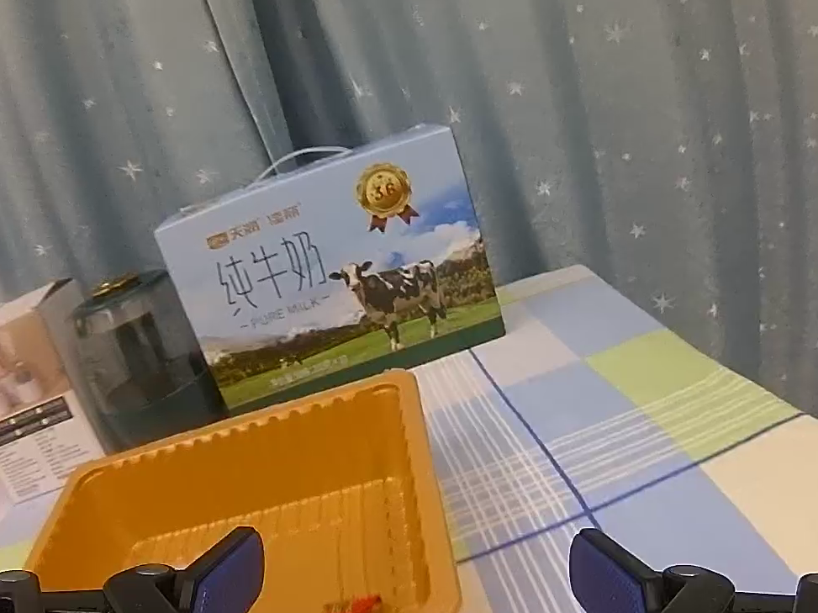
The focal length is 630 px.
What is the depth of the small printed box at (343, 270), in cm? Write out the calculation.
True size ≈ 27.3 cm
Edge pixels: (192, 324), (478, 224)
Size in pixels = √((478 - 192)² + (324 - 224)²) = 303 px
Depth = focal length · true size / size in pixels = 630 · 27.3 / 303 = 56.8 cm
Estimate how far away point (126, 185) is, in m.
0.732
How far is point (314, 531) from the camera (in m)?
0.405
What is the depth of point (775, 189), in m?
0.845
